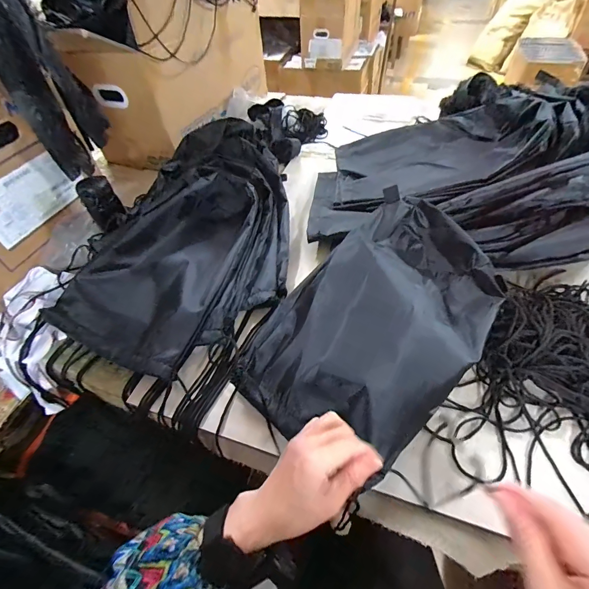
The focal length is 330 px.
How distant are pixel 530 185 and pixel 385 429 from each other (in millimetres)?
446

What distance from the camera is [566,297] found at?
1.694 feet

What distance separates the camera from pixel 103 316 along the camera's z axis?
0.564 m

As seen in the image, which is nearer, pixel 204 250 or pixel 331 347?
pixel 331 347

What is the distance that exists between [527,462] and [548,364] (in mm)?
130

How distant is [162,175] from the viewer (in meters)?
0.757

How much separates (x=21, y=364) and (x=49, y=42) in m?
0.557

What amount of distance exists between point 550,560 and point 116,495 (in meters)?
0.865

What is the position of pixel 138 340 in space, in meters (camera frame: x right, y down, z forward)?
(-0.249, 0.074, 0.530)

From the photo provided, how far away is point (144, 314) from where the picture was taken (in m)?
0.557

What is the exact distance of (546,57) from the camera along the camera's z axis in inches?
81.49

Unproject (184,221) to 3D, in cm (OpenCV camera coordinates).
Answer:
(-23.3, -15.4, 70.1)

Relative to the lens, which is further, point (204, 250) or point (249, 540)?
point (204, 250)

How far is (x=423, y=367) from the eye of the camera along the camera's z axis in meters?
0.415

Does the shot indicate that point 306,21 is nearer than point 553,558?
No

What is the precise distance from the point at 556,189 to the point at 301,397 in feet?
1.634

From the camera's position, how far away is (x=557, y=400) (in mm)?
443

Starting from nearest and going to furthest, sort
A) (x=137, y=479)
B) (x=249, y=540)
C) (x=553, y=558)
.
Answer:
(x=553, y=558)
(x=249, y=540)
(x=137, y=479)

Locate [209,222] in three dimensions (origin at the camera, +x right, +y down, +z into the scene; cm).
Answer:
(-18.4, -15.7, 72.4)

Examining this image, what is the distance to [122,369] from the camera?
537 mm

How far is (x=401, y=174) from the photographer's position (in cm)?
73.7

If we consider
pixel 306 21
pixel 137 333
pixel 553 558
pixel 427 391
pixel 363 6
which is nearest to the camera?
pixel 553 558

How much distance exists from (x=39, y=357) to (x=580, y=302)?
0.875 meters
